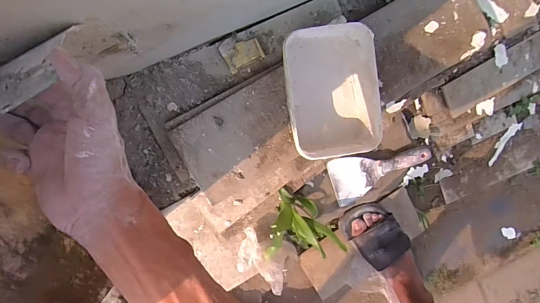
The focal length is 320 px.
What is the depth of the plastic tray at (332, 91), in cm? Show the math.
Edge pixels: (332, 24), (332, 157)
Physical size across the view ≈ 22.0 cm
Apparent size = 157 - 24 = 133 px
Distance = focal length · physical size / apparent size = 320 · 22.0 / 133 = 52.9 cm
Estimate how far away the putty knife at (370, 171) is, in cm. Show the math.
Edge pixels: (331, 185), (431, 153)
Physical size across the view ≈ 20.7 cm
Apparent size = √((431 - 331)² + (185 - 153)²) = 105 px
Distance = focal length · physical size / apparent size = 320 · 20.7 / 105 = 63.1 cm
